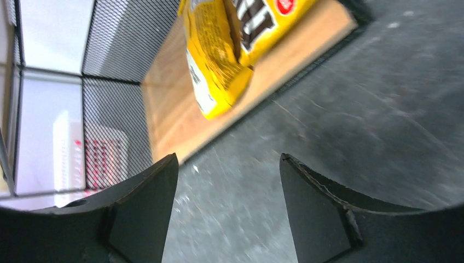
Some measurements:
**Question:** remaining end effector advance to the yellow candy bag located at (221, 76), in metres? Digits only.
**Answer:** 0.059

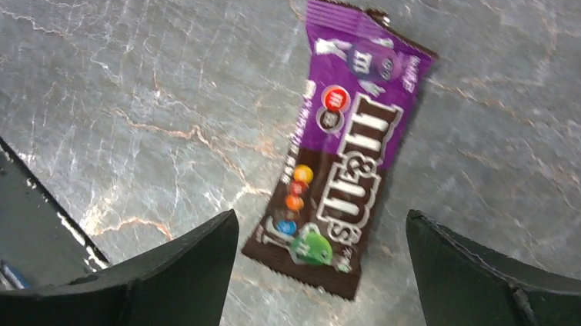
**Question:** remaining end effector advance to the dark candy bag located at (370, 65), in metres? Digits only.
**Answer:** 0.052

